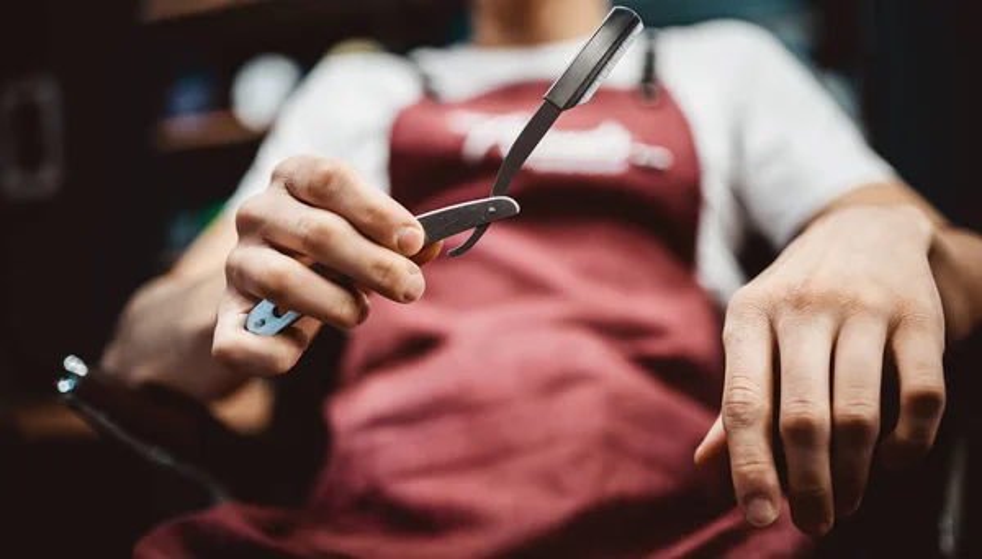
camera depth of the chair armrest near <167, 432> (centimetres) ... 78
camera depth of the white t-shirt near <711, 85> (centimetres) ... 101
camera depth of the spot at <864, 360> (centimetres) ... 56
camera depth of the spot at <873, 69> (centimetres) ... 133
